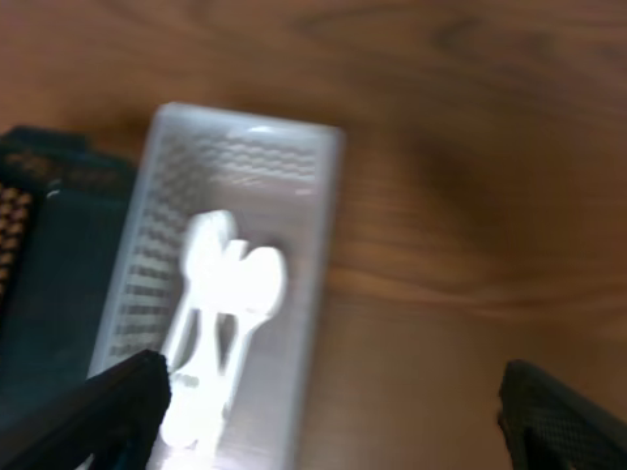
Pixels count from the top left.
how far ahead along the gripper direction is the black basket near column 17, row 252
(a) 37.4 cm
(b) 22.7 cm
Answer:
(b) 22.7 cm
What's the lateral misalignment of the black basket near column 17, row 252 relative to the jaws?
(a) left: 25.4 cm
(b) right: 25.4 cm
Answer:
(a) left: 25.4 cm
